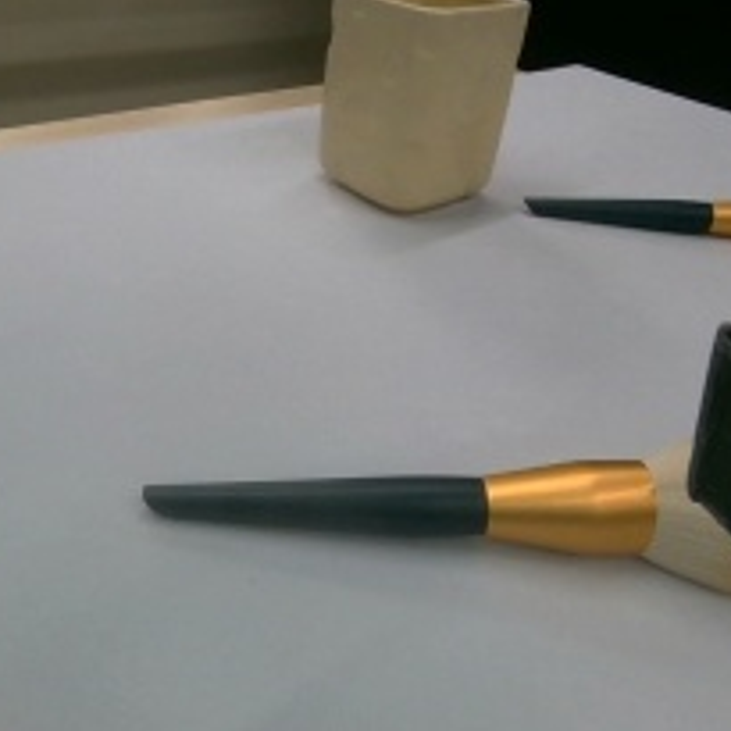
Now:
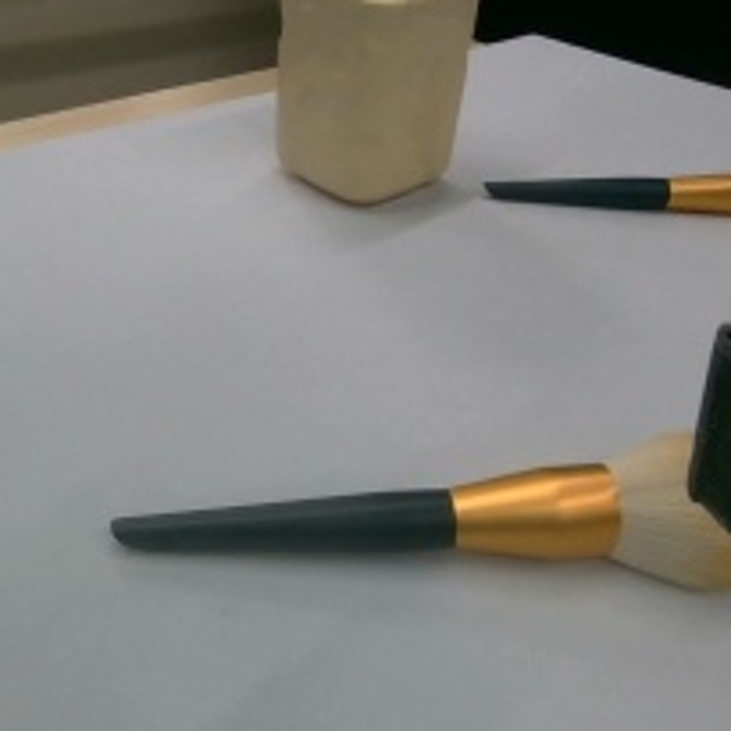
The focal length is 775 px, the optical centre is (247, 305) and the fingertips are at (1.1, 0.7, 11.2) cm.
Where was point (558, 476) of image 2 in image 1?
[594, 469]
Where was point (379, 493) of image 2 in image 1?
[411, 477]
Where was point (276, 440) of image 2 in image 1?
[308, 425]
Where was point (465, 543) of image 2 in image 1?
[495, 532]
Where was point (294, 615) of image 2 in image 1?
[321, 592]
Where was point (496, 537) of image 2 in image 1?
[526, 527]
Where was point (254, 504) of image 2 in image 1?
[286, 481]
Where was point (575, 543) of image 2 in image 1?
[606, 538]
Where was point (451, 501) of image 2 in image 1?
[484, 488]
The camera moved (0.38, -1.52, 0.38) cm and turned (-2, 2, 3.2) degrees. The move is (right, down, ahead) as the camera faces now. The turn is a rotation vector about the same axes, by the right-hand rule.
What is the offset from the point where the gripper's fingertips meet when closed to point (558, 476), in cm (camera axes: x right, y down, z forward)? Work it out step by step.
In image 1: (594, 469)
Lens distortion: small
With the camera's turn undone = (594, 469) rotated by (2, -2, -3.2) degrees = (568, 420)
Disparity in y = 420 - 476 = -56 px
Pixels from centre = 420 - 305 = 115 px
Depth = (focal length * move down - pixels from centre * move ahead) / disparity = (775 * (-1.52) - 115 * 0.38) / (-56) = (-1178 - 43.7) / (-56) = -1221.7 / (-56) = 21.8 cm
Right of the camera = (x - centre x) * depth / focal length = (558 - 247) * 21.8 / 775 = 8.7 cm
Down from the camera = (y - centre y) * depth / focal length = (476 - 305) * 21.8 / 775 = 4.8 cm
Offset = (right, down, depth) - fingertips = (8.7, 4.8, 21.8) - (1.1, 0.7, 11.2) = (7.6, 4.1, 10.6) cm
Is that point where the fingertips would close? no
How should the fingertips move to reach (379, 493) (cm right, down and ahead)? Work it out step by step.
In image 1: (411, 477)
Lens distortion: small
With the camera's turn undone = (411, 477) rotated by (2, -2, -3.2) degrees = (390, 439)
Disparity in y = 439 - 493 = -54 px
Pixels from centre = 439 - 305 = 134 px
Depth = (focal length * move down - pixels from centre * move ahead) / disparity = (775 * (-1.52) - 134 * 0.38) / (-54) = (-1178 - 50.92) / (-54) = -1228.92 / (-54) = 22.8 cm
Right of the camera = (x - centre x) * depth / focal length = (379 - 247) * 22.8 / 775 = 3.9 cm
Down from the camera = (y - centre y) * depth / focal length = (493 - 305) * 22.8 / 775 = 5.5 cm
Offset = (right, down, depth) - fingertips = (3.9, 5.5, 22.8) - (1.1, 0.7, 11.2) = (2.8, 4.8, 11.6) cm
Is that point where the fingertips would close? no
